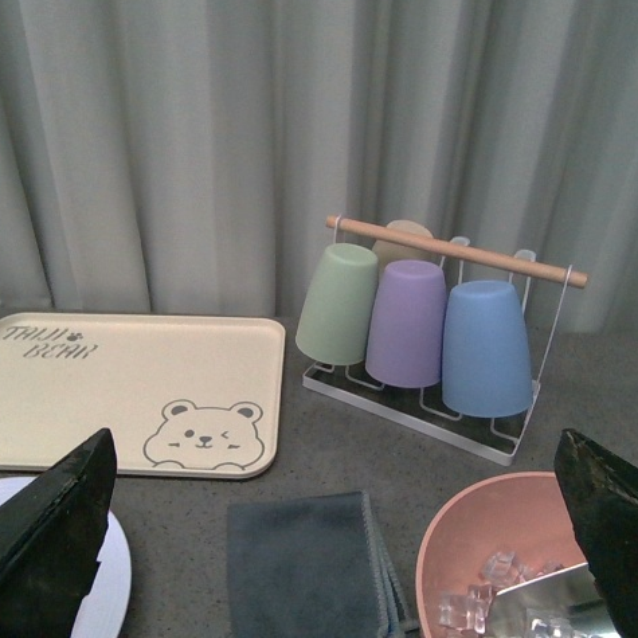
Is the pink bowl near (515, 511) higher or lower than the gripper's aim point in the wrist camera, and by what distance?
1) down 22.6 cm 2) up 22.6 cm
1
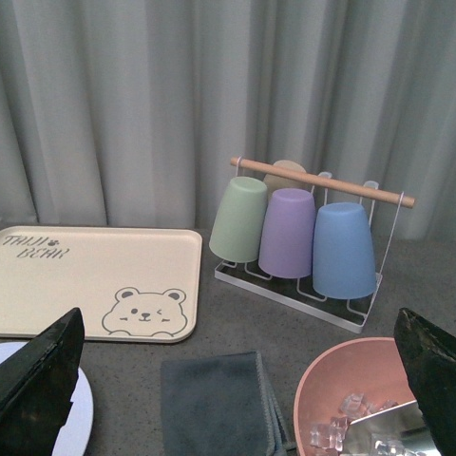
Is the pink bowl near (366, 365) higher or lower than the gripper's aim point in the wrist camera, and by what distance?
1) up 22.7 cm 2) down 22.7 cm
2
